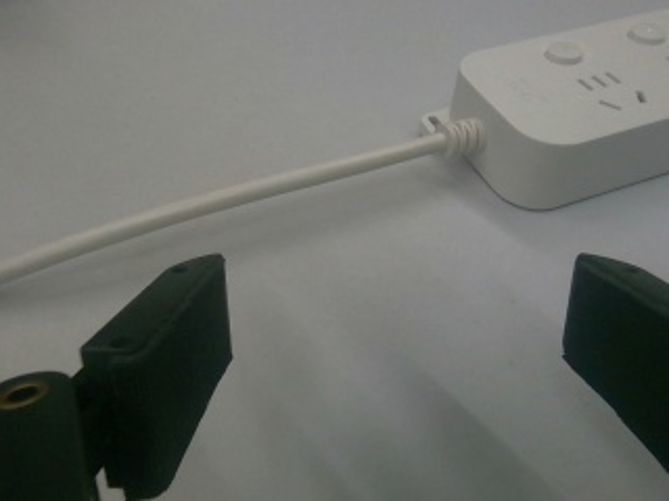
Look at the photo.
Work out how far the strip near (638, 94) is from the camera's viewpoint. (Unit: inches)
Looks like 6.3 in.
which of pixel (663, 21) and pixel (483, 476) does the camera see from farther away
Pixel (663, 21) is farther.
Is pixel (189, 351) less than 1 in away from where the picture was taken? Return a boolean.
False
I'd like the distance from the camera to pixel (525, 111). (Unit: inches)
The depth is 6.2 in.
How far does pixel (134, 209) lie from the point of view of this shot in inches?
It's about 7.1 in away.
Guess how far pixel (320, 140) is from the lens. (Unit: inches)
The depth is 8.0 in.
Pixel (663, 21) to the strip near (638, 94), how far in inches?
Close to 2.5 in.
